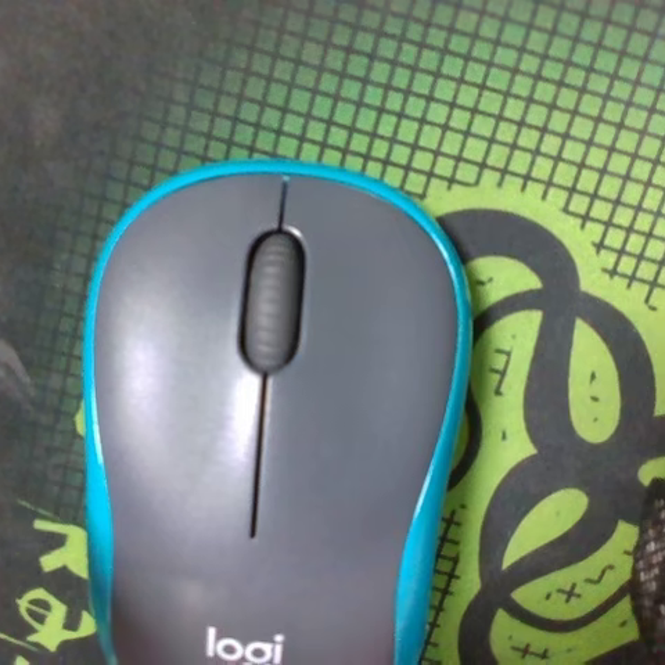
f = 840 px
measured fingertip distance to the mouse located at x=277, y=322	32 millimeters.
